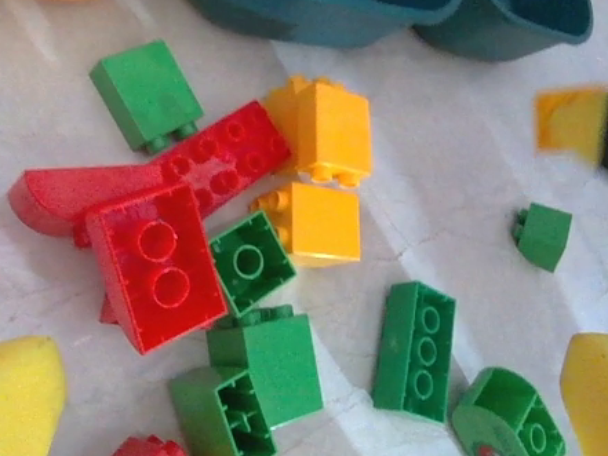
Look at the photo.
### how far ahead along the gripper direction is the yellow brick near (313, 219)
Give it in centimetres.
13.5

### Tool tip moves 30 cm along its heading. Still short of the green brick near (142, 86) afterwards?
No

### Relative to my fingertips, how far to the side is the yellow brick near (313, 219)? Give it in centimetres.
0.2 right

### Does the green brick near (142, 86) appear on the left or right relative to the tool tip?
left

